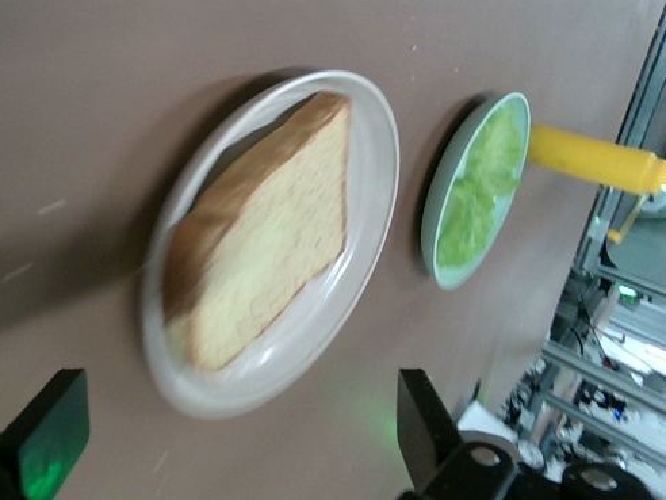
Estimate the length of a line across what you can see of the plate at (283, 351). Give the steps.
Real size ≈ 20.1 cm
Opposite edges: (182, 411), (350, 74)
Size in the image = √((350 − 182)² + (411 − 74)²) = 377 px
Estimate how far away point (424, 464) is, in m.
0.12
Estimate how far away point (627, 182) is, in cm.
58.4
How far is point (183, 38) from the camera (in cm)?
22.3
